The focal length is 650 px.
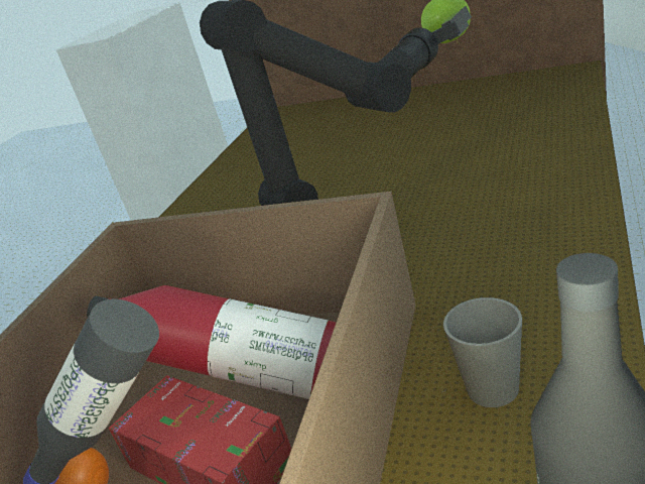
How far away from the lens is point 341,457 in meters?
0.529

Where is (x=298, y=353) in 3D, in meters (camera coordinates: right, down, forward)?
(-0.025, 0.116, 0.682)

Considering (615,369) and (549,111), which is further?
(549,111)

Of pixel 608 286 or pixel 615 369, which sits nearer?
pixel 608 286

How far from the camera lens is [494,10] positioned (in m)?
1.509

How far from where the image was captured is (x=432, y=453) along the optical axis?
25.46 inches

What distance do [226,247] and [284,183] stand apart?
5.33 inches

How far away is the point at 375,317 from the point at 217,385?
25.9 centimetres

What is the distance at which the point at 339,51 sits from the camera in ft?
2.842

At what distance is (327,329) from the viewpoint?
2.293 feet

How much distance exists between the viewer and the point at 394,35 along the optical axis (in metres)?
1.607

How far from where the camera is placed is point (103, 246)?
2.867 ft

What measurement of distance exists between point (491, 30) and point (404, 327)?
3.283 ft

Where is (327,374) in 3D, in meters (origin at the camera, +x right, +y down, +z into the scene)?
(0.004, 0.106, 0.525)

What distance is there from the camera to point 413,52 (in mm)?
934

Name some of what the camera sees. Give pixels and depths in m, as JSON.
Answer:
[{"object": "box", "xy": [201, 438], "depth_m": 0.648}, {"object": "cup", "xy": [487, 361], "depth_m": 0.638}, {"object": "bottle", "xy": [235, 339], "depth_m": 0.691}]

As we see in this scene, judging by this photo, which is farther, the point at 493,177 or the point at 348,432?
the point at 493,177

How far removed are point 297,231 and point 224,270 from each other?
0.133 meters
